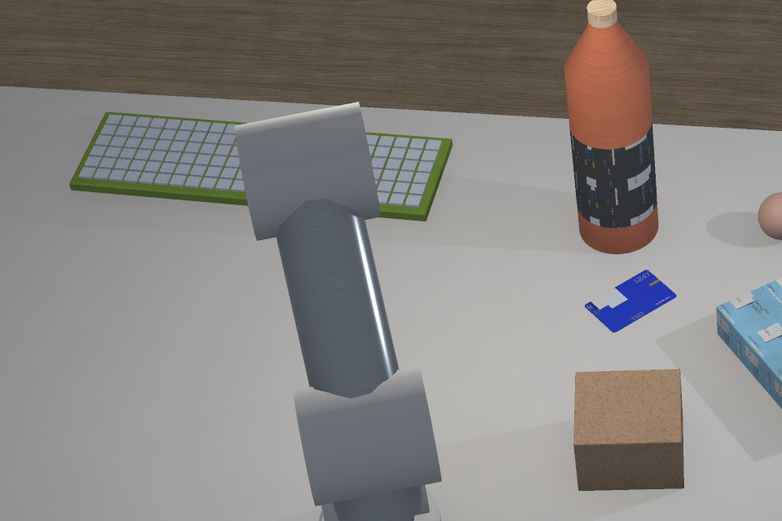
The box seen at 629,430 and the spot at 236,159: which is further from the camera?
=> the spot at 236,159
Give me the range from the camera to the card seen at 630,300.
=> 2.53 meters
what depth is the bottle seen at 612,135 at
=> 2.47 meters
The card seen at 630,300 to the bottle seen at 612,135, how far?
=> 0.19 meters
6 meters — is the spot at 642,276 closer than that to the camera?
=> yes
i need the depth for the spot at 625,32
=> 2.43 meters
What is the distance between the camera and the spot at 174,233?
=> 2.70 meters
How far into the scene is the spot at 213,163, counting from the camera?
=> 2.75 meters
